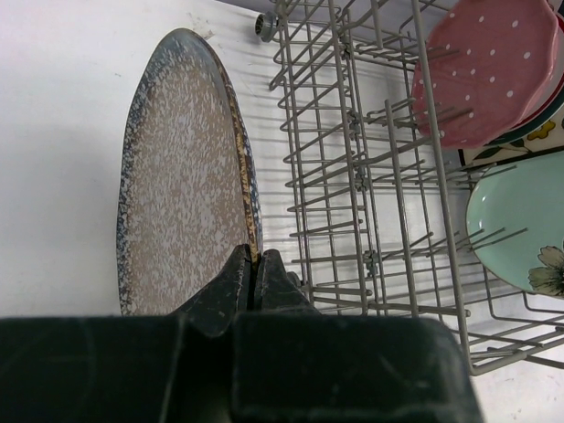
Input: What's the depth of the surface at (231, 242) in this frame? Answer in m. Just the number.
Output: 0.167
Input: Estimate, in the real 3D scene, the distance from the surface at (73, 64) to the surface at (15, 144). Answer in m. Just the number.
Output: 0.104
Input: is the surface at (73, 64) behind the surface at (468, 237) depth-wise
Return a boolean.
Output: false
